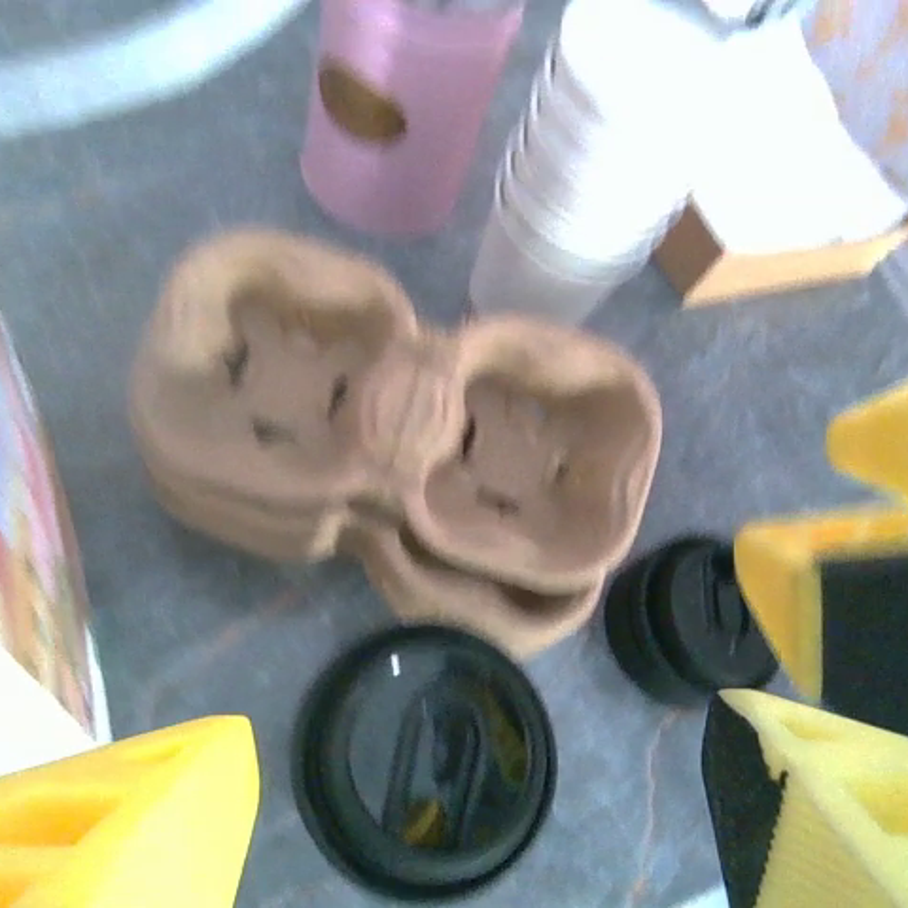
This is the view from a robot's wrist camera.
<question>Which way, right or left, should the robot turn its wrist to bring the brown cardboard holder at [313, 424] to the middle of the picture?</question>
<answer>left</answer>
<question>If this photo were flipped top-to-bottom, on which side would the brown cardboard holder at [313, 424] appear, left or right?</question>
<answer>left</answer>
